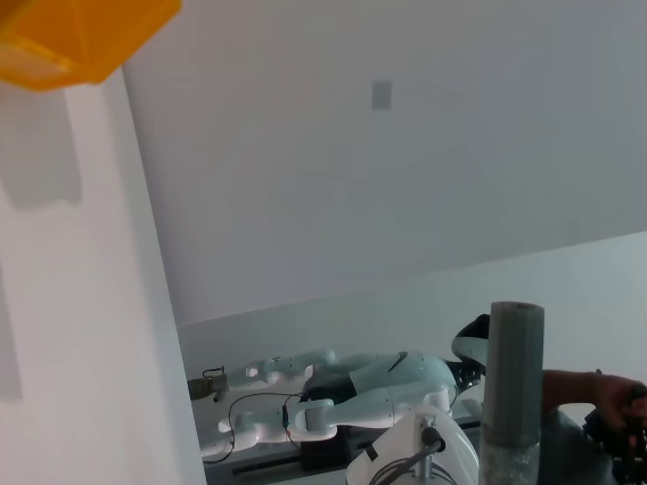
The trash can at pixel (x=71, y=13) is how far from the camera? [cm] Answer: 40.5 centimetres
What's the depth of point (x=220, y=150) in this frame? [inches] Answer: 29.8 inches
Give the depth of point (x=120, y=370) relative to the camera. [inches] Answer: 21.4 inches
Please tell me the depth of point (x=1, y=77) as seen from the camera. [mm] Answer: 367 millimetres
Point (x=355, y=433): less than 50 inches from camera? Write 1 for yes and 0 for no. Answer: 0
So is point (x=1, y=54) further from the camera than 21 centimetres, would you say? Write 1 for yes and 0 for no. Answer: 1
